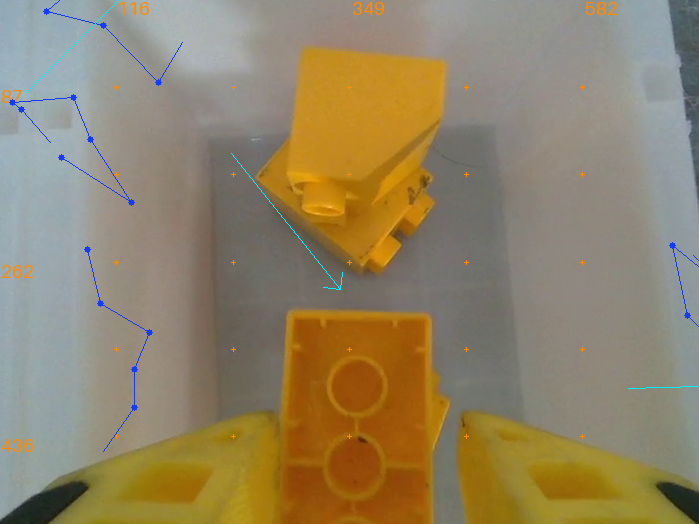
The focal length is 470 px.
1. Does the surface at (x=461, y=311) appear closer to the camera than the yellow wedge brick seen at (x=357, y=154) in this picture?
nope
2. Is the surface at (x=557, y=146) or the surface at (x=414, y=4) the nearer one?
surface at (x=414, y=4)
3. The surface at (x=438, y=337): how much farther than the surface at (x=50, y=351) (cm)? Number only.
7.5
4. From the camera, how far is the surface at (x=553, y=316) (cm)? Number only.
13.2
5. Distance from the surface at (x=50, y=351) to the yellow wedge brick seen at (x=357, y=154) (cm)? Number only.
6.6
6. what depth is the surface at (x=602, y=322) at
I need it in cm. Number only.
10.5
